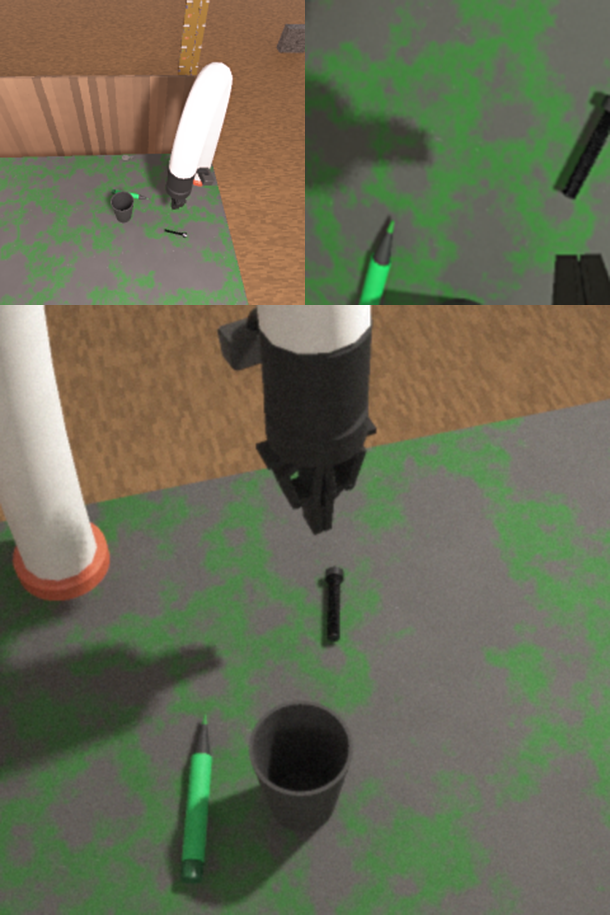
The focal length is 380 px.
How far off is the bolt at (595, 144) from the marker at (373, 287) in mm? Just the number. 218
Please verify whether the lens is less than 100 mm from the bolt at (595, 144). no
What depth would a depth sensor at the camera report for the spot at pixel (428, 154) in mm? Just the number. 286
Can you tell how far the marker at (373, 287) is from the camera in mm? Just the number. 313
